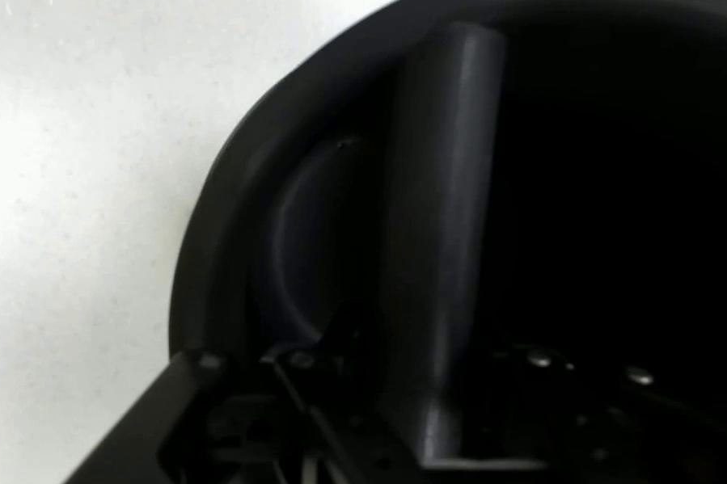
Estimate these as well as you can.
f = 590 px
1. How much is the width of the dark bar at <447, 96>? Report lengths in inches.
0.8 in
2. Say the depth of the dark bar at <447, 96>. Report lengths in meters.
0.123 m
